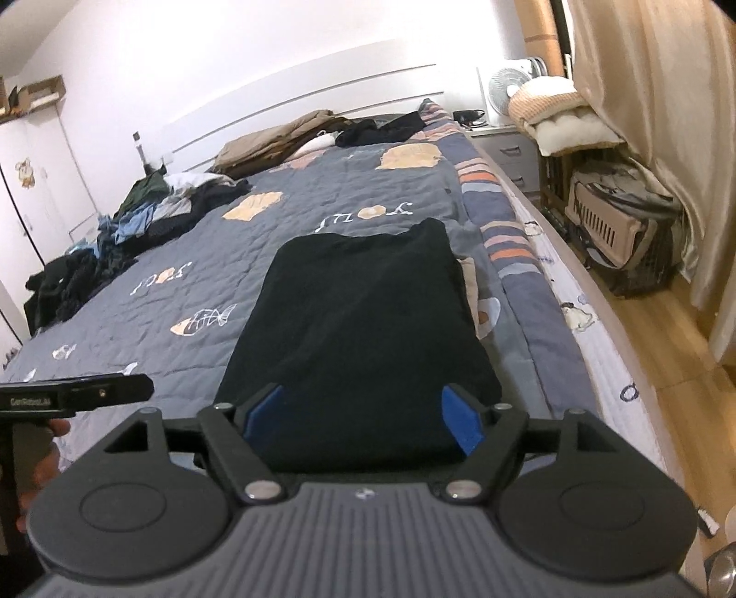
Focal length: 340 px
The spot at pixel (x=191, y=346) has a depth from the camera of 471 millimeters.
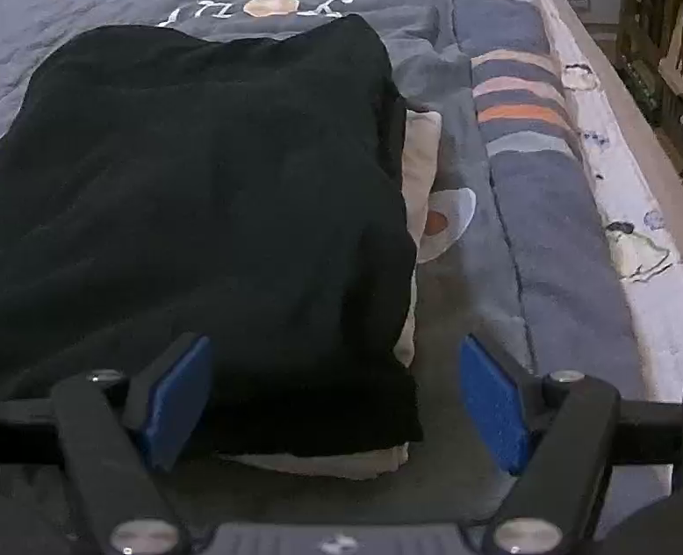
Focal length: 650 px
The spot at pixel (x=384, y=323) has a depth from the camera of 198 millimeters.
